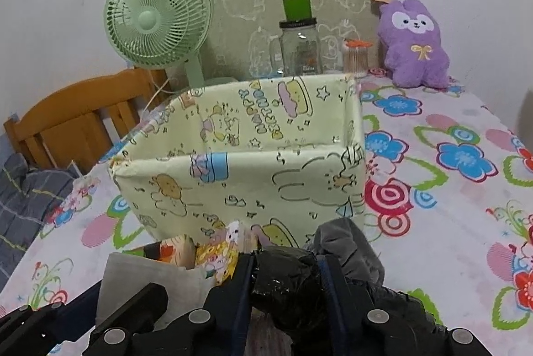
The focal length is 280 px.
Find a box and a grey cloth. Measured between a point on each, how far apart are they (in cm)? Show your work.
Box: at (267, 153), depth: about 16.5 cm
Grey cloth: at (341, 238), depth: about 16.3 cm
Offset in the image plane: about 6.6 cm
Depth offset = 16.5 - 16.3 = 0.2 cm
Total distance = sqrt(offset in the image plane^2 + depth offset^2) = sqrt(6.6^2 + 0.2^2) = 6.6 cm
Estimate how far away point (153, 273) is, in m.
0.138
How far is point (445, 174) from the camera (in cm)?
27.4
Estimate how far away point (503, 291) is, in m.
0.159
